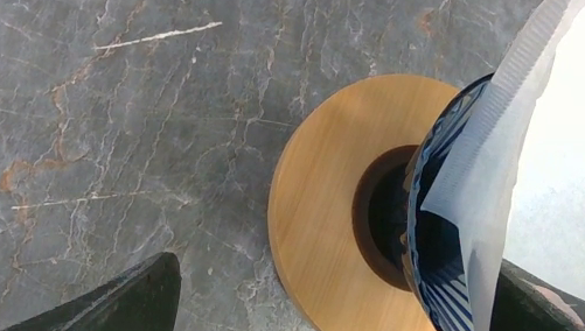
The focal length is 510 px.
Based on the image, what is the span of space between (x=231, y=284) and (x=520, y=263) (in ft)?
0.578

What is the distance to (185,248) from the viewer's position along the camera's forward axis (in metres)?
0.265

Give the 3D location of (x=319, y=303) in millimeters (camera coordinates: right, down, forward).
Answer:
(10, 51, 182)

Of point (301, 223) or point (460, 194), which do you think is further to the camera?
point (301, 223)

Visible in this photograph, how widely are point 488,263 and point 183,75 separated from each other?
0.214 metres

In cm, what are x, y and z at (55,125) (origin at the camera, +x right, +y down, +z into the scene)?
(-11.6, -1.9, 25.9)

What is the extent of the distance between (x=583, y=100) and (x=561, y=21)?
0.78 inches

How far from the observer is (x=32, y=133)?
25.5 cm

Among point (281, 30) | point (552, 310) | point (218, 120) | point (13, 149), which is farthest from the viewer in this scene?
point (281, 30)

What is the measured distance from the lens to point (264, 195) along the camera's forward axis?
0.282m

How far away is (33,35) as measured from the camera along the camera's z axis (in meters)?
0.264

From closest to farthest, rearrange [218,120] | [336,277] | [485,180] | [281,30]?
1. [485,180]
2. [336,277]
3. [218,120]
4. [281,30]

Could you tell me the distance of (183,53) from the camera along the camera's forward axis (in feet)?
0.931

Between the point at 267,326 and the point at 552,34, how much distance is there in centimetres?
20.8

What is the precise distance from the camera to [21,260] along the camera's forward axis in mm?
243

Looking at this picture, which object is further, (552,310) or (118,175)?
(118,175)

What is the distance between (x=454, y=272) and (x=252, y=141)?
17.9 centimetres

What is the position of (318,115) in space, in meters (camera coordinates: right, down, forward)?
(0.010, -0.019, 0.197)

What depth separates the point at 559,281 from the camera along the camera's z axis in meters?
0.119

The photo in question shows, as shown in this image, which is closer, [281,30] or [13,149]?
[13,149]

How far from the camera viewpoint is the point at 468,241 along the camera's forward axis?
11.4 cm

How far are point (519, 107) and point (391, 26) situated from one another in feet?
0.731

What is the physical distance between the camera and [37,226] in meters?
0.248
